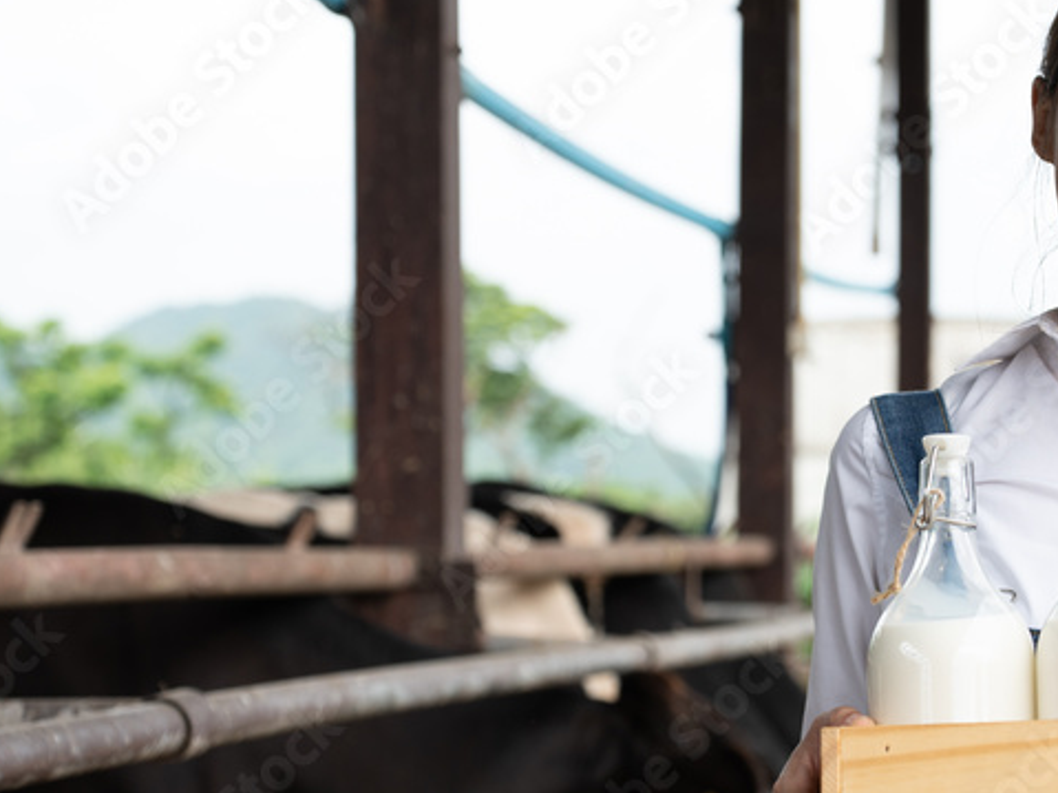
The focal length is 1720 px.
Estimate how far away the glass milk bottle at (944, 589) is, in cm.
99.7
